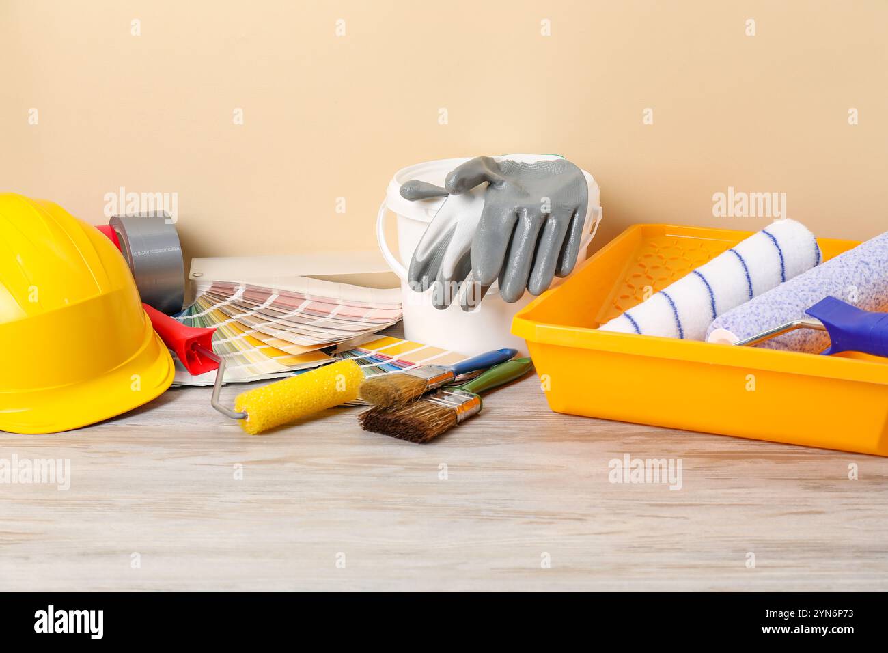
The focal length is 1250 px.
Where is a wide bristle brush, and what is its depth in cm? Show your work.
Location: (441, 406)
Edges: (365, 429), (532, 367)
Size in pixels = sqrt((532 - 365)^2 + (429 - 367)^2) = 178 px
True size ≈ 18.7 cm
Distance = focal length * true size / size in pixels = 1250 * 18.7 / 178 = 131.3 cm
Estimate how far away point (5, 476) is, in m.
1.238
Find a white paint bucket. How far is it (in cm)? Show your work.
Location: (455, 318)
Edges: (417, 163), (487, 350)
Size in pixels = sqrt((487 - 417)^2 + (350 - 163)^2) = 200 px
True size ≈ 23.4 cm
Distance = focal length * true size / size in pixels = 1250 * 23.4 / 200 = 146.2 cm
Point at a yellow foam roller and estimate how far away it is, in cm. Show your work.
Location: (298, 396)
Edges: (239, 420), (363, 374)
Size in pixels = sqrt((363 - 239)^2 + (420 - 374)^2) = 132 px
True size ≈ 14.0 cm
Distance = focal length * true size / size in pixels = 1250 * 14.0 / 132 = 132.6 cm
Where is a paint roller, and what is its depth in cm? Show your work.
Location: (724, 283)
Edges: (604, 330), (813, 236)
Size in pixels = sqrt((813 - 604)^2 + (330 - 236)^2) = 229 px
True size ≈ 25.1 cm
Distance = focal length * true size / size in pixels = 1250 * 25.1 / 229 = 137.0 cm
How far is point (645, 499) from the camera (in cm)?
119.6
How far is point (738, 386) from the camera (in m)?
1.254
